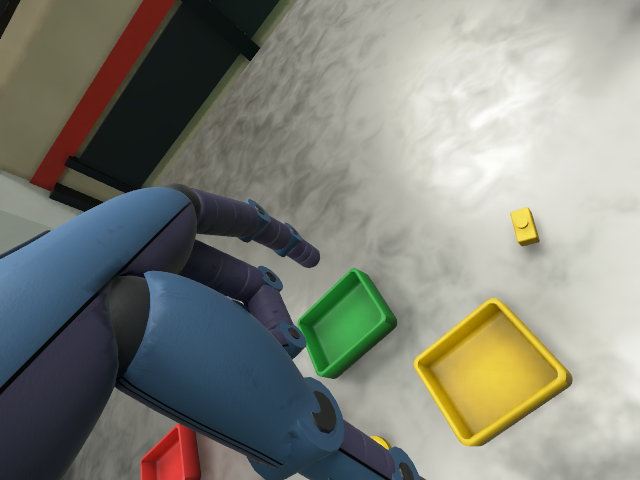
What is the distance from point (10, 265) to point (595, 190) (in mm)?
487

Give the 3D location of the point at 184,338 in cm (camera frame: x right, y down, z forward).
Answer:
(-2.9, 2.1, 8.0)

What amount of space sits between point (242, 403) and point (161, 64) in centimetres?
255.3

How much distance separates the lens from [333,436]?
101 millimetres

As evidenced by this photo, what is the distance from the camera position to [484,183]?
0.491 m

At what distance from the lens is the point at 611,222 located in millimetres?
382

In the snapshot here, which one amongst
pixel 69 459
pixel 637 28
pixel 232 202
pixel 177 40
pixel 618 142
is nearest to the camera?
pixel 69 459

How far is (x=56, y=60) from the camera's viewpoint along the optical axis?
2059 mm

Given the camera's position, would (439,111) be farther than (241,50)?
No

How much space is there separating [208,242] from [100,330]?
883mm

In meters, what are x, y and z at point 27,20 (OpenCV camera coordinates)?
(-1.544, -1.158, 1.989)

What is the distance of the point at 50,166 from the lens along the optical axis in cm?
236.9

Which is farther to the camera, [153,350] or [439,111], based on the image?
[439,111]

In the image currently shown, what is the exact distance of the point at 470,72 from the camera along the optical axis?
576 millimetres

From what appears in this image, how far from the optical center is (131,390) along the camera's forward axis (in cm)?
8.0

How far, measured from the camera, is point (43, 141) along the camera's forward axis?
228.5cm

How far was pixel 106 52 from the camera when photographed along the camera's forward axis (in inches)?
83.35

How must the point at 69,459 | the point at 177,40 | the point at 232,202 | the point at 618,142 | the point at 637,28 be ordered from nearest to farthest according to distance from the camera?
the point at 69,459 < the point at 232,202 < the point at 618,142 < the point at 637,28 < the point at 177,40

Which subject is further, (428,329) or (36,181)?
(36,181)

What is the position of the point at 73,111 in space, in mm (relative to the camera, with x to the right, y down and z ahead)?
(-1463, -763, 2237)

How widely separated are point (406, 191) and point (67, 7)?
2.273m

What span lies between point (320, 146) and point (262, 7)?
1.903 meters

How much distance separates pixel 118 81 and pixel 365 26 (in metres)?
1.947
